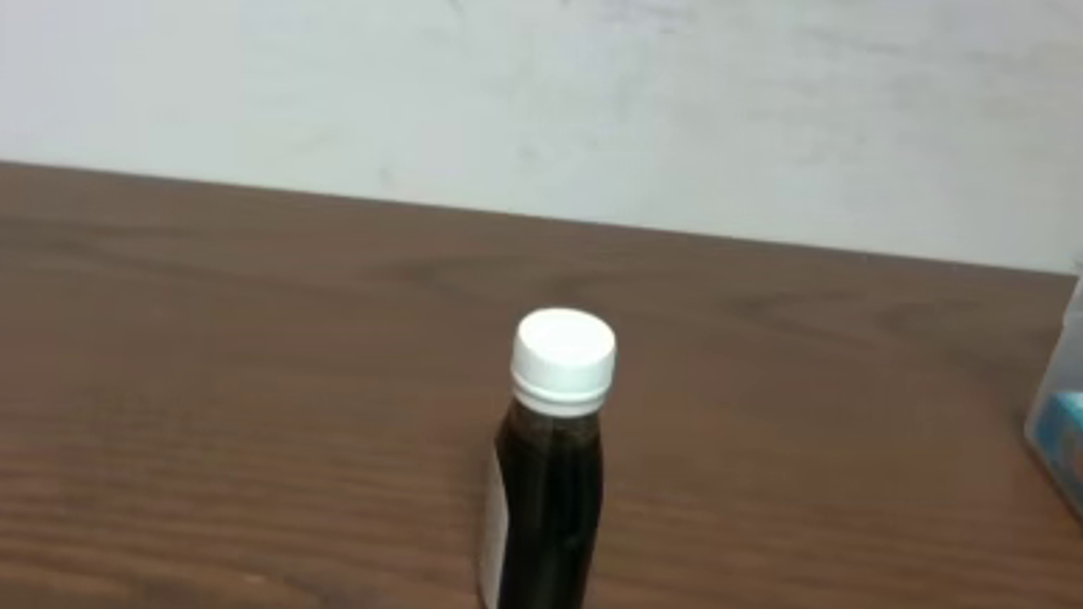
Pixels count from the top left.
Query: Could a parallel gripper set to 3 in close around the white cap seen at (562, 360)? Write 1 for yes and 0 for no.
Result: 1
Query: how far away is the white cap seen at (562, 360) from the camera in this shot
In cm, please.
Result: 25.8
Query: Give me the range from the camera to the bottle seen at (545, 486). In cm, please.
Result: 27.6
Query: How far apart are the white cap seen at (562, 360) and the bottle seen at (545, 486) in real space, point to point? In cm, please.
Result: 4.2
